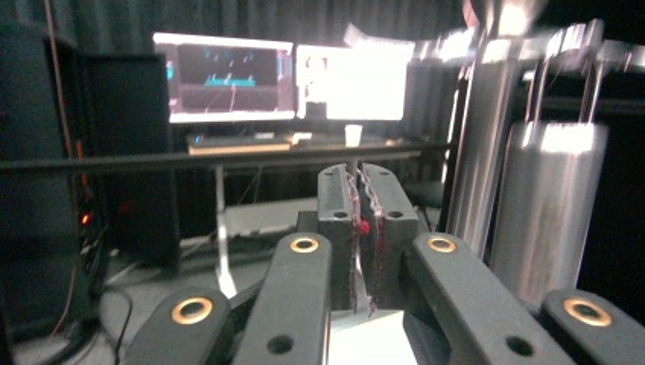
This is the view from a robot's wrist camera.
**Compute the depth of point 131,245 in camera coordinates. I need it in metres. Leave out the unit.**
1.763

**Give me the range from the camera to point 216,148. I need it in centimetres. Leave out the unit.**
138.0

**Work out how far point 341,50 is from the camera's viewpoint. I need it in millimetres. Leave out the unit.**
1607

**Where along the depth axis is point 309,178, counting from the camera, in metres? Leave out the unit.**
2.119

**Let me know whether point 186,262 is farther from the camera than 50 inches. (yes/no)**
Yes

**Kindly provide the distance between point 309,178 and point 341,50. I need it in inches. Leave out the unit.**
32.3

